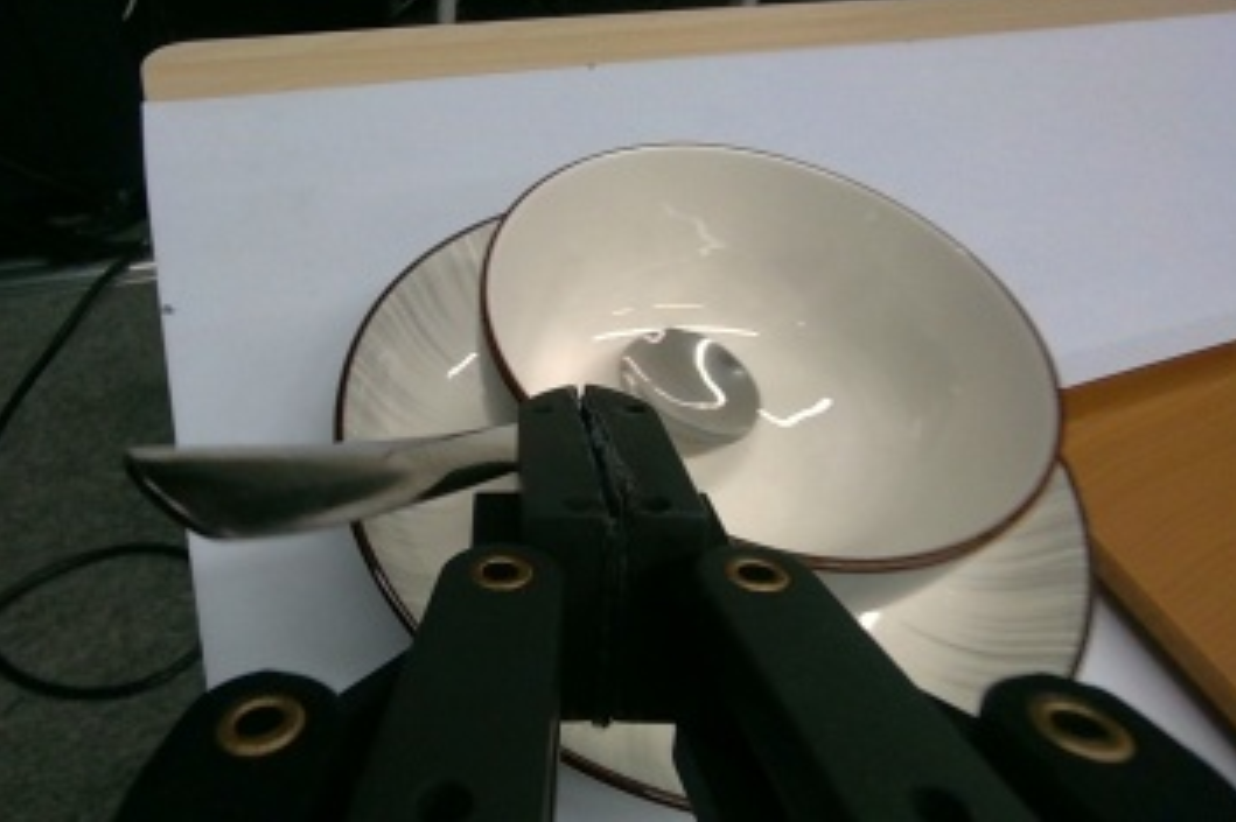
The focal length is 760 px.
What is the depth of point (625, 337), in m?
0.194
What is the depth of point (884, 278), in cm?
18.1
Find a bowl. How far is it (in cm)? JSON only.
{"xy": [712, 239], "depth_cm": 19.4}
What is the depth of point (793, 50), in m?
0.404
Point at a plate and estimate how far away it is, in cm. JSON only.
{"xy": [992, 624], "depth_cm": 17.5}
